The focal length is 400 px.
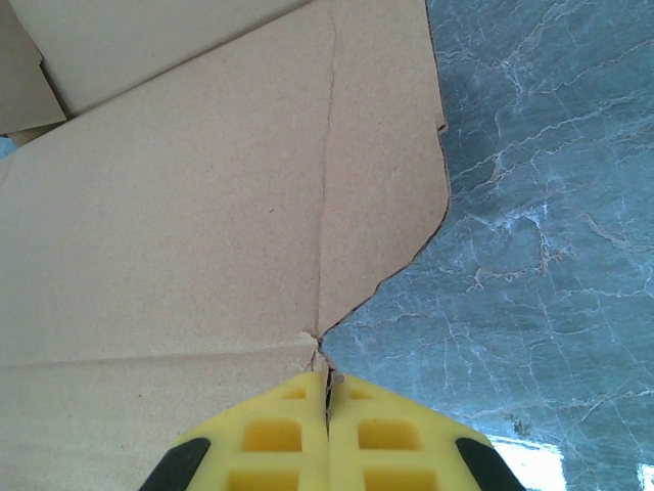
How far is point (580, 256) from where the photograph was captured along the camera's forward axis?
0.592 feet

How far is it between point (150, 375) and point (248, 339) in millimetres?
100

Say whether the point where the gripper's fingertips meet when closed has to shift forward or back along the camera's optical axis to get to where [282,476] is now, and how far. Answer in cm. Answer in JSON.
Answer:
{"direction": "back", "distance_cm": 3.4}

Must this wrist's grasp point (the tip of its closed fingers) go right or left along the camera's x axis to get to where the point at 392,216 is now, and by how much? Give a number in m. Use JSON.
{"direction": "right", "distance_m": 0.032}

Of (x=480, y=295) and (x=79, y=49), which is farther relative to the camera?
(x=79, y=49)

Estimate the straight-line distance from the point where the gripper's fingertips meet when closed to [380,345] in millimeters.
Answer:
136

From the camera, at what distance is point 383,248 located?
21.6 centimetres

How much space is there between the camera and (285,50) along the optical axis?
0.781ft

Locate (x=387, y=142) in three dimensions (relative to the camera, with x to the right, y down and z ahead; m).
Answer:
(0.030, -0.052, 0.210)

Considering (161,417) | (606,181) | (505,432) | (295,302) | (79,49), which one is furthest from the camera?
(79,49)

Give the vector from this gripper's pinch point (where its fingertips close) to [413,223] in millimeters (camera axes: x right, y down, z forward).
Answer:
(43, -45, 116)

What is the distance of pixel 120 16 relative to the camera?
28.6cm

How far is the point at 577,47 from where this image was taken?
178mm

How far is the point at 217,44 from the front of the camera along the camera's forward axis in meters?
0.265

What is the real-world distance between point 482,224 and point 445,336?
2.40 inches

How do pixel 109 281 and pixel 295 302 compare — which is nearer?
pixel 295 302

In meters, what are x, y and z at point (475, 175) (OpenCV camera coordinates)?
(0.072, -0.033, 0.199)

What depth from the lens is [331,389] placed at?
3.20 inches

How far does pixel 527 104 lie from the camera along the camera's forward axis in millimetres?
187

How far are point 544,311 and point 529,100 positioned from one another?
0.100 metres

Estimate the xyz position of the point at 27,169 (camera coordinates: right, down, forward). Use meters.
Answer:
(-0.283, -0.068, 0.369)

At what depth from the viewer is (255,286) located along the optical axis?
0.250 meters

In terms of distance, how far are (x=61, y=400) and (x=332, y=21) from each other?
1.242 ft

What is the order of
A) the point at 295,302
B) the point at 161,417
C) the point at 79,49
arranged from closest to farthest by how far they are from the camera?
the point at 295,302
the point at 161,417
the point at 79,49

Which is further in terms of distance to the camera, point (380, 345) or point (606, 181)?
point (380, 345)

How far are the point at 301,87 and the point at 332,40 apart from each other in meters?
0.031

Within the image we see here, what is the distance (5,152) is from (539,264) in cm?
46.8
